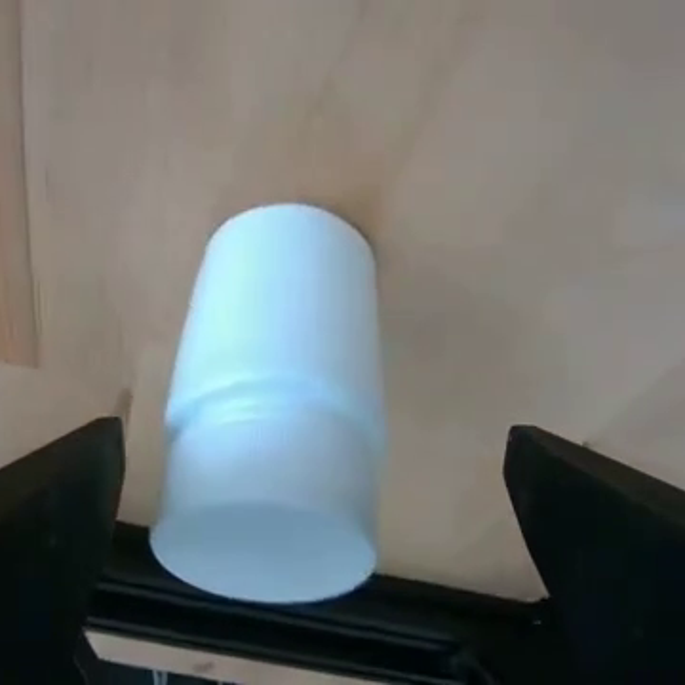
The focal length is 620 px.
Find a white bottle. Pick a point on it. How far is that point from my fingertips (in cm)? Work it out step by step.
Where the fingertips would meet: pixel (324, 455), depth ≈ 11.0 cm
White bottle: pixel (273, 411), depth ≈ 9.3 cm
Ahead = object depth − fingertip depth = 9.3 − 11.0 = -1.7 cm
Right of the fingertips ≈ -0.9 cm
Down from the fingertips ≈ -0.9 cm
Distance = √(ahead² + right² + down²) = √((-1.7)² + (-0.9)² + (-0.9)²) = 2.1 cm
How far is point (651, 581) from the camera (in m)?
0.073
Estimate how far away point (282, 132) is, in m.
0.123
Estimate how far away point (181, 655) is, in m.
0.280
